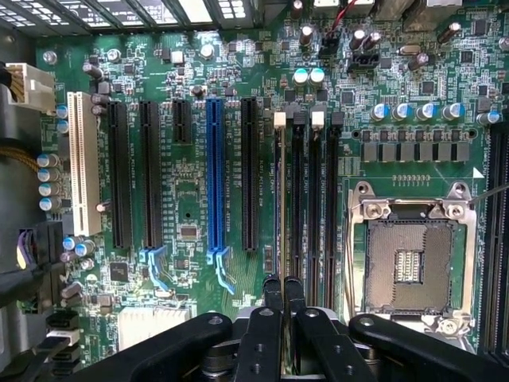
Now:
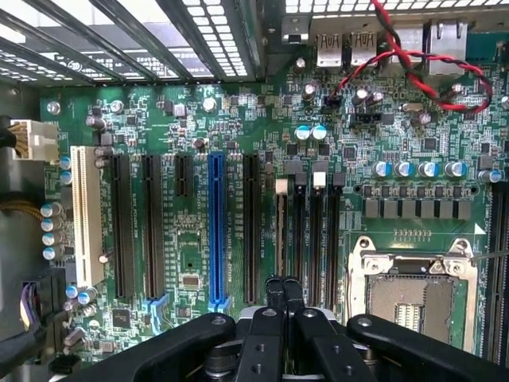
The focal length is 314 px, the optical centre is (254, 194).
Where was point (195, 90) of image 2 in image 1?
[192, 37]
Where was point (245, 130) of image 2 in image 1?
[243, 76]
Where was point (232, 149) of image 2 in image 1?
[230, 96]
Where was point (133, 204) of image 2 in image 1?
[130, 153]
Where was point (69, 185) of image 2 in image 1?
[66, 133]
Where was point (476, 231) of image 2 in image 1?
[475, 175]
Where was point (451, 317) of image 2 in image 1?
[450, 263]
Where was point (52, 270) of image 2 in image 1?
[49, 222]
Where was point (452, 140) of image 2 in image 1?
[449, 83]
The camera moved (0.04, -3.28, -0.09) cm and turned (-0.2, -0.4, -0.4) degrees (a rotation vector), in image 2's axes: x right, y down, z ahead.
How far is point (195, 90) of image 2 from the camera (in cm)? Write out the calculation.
Match in image 1: (192, 37)
Lens distortion: small
Without the rotation = (192, 37) rotated by (0.2, 0.4, 0.4) degrees = (195, 35)
Shift in y = 35 - 90 = -55 px
Pixels from centre = 35 - 194 = -159 px
Depth = (focal length * move down - pixels from centre * move ahead) / shift = (314 * (-3.28) - (-159) * (-0.09)) / (-55) = (-1029.92 - 14.31) / (-55) = -1044.23 / (-55) = 19.0 cm
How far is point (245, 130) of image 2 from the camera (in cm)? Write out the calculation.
Match in image 1: (243, 76)
Lens distortion: small
Without the rotation = (243, 76) rotated by (0.2, 0.4, 0.4) degrees = (246, 75)
Shift in y = 75 - 130 = -55 px
Pixels from centre = 75 - 194 = -119 px
Depth = (focal length * move down - pixels from centre * move ahead) / shift = (314 * (-3.28) - (-119) * (-0.09)) / (-55) = (-1029.92 - 10.71) / (-55) = -1040.63 / (-55) = 18.9 cm
